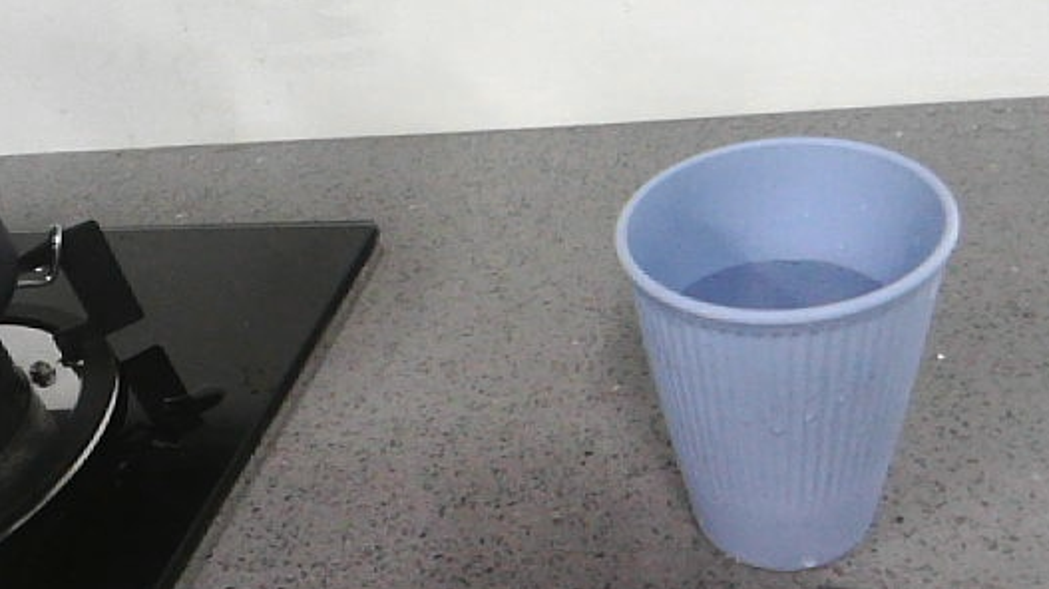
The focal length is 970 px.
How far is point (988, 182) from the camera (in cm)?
43.0
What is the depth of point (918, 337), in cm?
23.5
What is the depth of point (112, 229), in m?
0.51
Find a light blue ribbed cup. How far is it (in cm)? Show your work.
Pixel: (785, 259)
Edges: (700, 526), (814, 139)
Size in the image = sqrt((814 - 700)**2 + (526 - 139)**2) = 403 px
Physical size ~ 11.7 cm
Depth = focal length * physical size / size in the image = 970 * 11.7 / 403 = 28.2 cm
